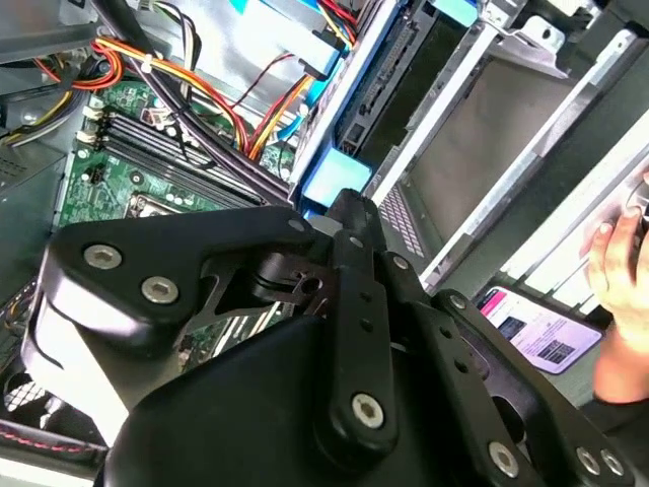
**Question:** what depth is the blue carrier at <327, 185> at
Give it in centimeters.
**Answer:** 18 centimeters or so.

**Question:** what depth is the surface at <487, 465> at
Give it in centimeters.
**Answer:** 6 centimeters or so.

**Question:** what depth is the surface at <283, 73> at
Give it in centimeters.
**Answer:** 31 centimeters or so.

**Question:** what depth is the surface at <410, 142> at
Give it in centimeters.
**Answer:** 18 centimeters or so.

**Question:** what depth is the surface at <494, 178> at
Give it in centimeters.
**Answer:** 22 centimeters or so.

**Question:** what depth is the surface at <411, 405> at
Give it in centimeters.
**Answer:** 8 centimeters or so.

